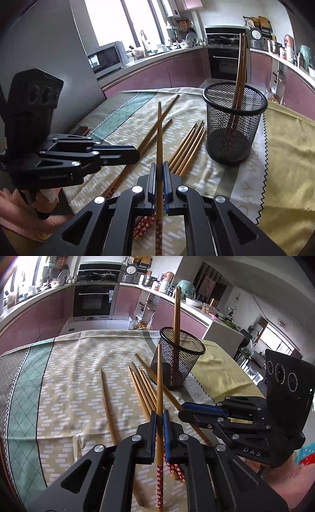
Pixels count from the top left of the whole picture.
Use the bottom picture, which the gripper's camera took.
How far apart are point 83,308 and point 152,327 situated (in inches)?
58.54

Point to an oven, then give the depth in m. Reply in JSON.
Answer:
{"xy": [94, 299], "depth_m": 1.576}

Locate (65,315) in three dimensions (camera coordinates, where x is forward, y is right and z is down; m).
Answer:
(1.392, -1.632, -1.194)

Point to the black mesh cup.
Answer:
(179, 366)

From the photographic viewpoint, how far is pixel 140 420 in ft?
0.590

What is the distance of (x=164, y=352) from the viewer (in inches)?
7.77

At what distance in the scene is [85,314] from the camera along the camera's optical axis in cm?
172.2

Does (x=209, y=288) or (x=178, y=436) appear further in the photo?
(x=209, y=288)

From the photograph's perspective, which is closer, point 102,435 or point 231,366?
point 102,435

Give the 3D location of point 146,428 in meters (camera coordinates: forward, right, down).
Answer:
(0.093, -0.010, 0.036)

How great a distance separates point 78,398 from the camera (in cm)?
16.4

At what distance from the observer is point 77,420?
14.1 cm

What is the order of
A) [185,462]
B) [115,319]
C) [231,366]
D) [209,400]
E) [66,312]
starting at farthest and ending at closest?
1. [115,319]
2. [66,312]
3. [231,366]
4. [209,400]
5. [185,462]

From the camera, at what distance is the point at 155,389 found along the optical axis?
9.11 inches

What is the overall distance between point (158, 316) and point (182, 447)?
4.818 feet

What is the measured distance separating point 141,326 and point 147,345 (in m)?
1.388

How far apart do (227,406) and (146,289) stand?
1908 millimetres

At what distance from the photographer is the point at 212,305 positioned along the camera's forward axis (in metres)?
1.052

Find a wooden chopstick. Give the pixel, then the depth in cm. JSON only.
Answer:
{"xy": [159, 389], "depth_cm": 13.2}

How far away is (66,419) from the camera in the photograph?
5.33 inches
